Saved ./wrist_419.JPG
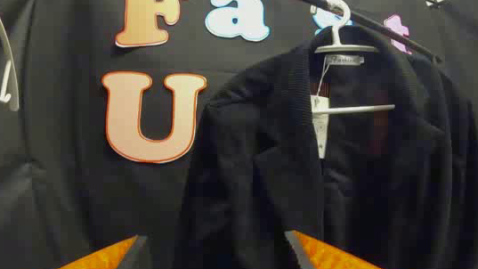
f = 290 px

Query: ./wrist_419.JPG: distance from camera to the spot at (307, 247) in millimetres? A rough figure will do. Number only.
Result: 133
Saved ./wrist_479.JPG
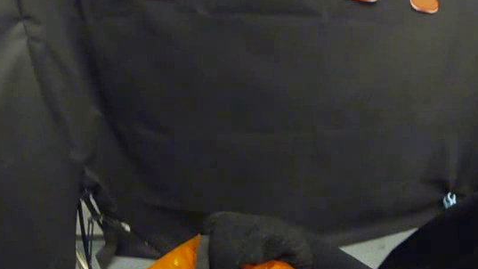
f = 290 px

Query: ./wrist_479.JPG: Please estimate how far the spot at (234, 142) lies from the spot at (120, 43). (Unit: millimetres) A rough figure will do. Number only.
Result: 478
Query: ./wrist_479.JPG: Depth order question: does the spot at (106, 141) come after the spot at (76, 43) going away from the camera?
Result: yes
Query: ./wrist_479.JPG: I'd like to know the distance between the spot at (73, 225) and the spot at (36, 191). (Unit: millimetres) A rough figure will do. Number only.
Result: 224
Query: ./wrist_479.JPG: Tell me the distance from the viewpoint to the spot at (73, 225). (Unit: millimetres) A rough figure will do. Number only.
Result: 820
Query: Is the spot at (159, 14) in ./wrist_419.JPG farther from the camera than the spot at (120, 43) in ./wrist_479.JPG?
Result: yes
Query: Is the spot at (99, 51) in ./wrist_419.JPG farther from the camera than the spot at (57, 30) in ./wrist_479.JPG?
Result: yes
